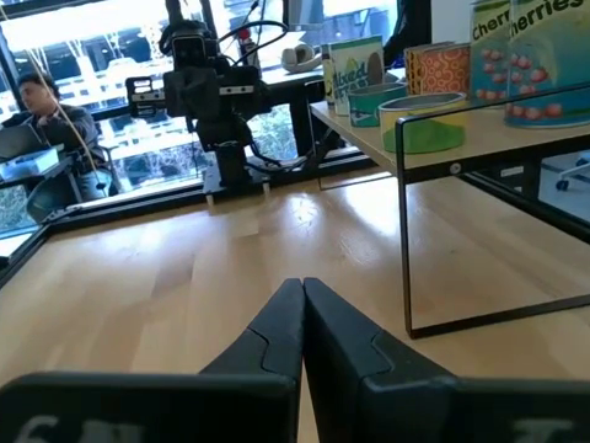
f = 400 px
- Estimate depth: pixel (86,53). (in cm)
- 312.3 cm.
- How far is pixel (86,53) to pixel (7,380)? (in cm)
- 347.2 cm.
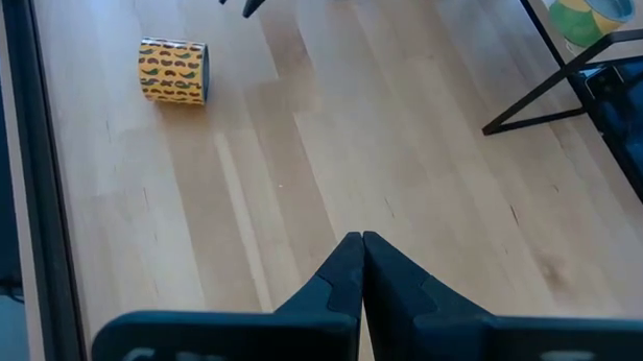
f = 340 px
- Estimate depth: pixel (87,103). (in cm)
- 35.9 cm.
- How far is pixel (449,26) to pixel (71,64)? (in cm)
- 51.2 cm.
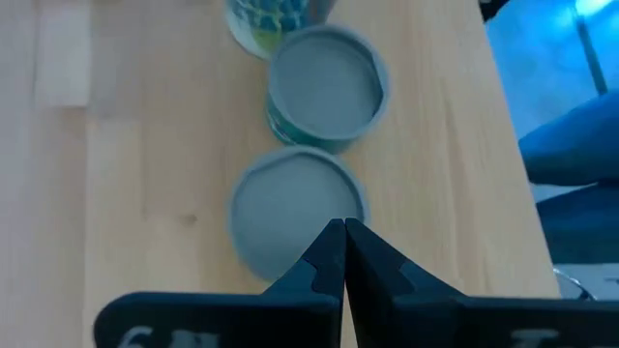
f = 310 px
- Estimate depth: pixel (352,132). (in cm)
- 16.1 cm.
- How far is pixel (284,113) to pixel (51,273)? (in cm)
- 26.2 cm.
